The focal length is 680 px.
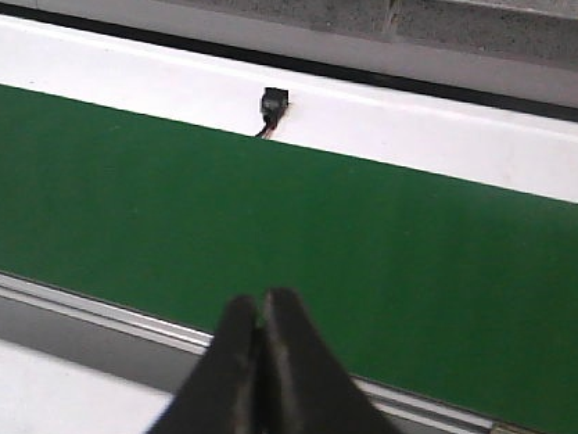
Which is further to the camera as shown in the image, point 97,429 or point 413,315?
point 97,429

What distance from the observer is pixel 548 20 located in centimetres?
49.5

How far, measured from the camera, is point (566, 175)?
0.515m

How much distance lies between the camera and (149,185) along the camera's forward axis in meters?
0.411

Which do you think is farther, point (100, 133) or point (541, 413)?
point (100, 133)

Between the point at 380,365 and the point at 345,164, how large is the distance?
0.458ft

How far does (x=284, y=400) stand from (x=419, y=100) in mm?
520

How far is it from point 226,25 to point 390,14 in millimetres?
156

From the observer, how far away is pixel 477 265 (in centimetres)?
37.0

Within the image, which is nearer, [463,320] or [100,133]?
[463,320]

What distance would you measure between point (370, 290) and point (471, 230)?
7.2 centimetres

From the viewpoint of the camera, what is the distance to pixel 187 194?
1.332ft

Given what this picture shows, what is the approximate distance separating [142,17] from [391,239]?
375 millimetres

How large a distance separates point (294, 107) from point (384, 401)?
30.7 cm

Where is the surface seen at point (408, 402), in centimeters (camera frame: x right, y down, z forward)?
(5.4, 8.3, 32.2)

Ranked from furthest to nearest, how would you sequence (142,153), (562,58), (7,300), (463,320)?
1. (562,58)
2. (142,153)
3. (7,300)
4. (463,320)

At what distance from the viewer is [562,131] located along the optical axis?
54.9 cm

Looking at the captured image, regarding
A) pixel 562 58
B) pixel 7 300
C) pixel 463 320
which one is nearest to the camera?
pixel 463 320

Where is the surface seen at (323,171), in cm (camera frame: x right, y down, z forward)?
(2.1, -2.8, 42.0)

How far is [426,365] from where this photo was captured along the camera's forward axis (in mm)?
329

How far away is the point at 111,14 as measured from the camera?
0.642 m

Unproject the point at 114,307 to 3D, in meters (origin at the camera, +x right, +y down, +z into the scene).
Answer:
(-0.089, 0.046, 0.351)

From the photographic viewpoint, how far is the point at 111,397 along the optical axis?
0.394 metres
